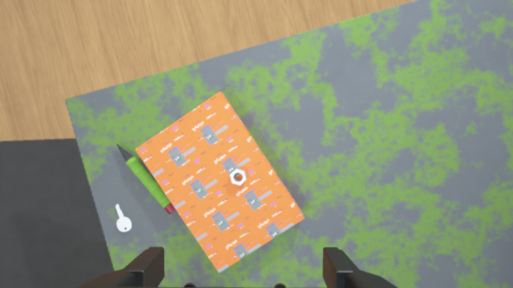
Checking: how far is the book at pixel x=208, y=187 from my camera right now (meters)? 0.390 m from the camera.
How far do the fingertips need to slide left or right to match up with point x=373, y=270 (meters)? That's 0.175 m right.
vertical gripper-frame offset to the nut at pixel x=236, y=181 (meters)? A correction of 0.006 m up.
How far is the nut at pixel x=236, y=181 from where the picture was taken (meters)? Close to 0.380 m.
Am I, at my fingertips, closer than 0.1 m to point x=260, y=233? nope
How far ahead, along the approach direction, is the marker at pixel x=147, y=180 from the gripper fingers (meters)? The marker at pixel x=147, y=180: 0.249 m.
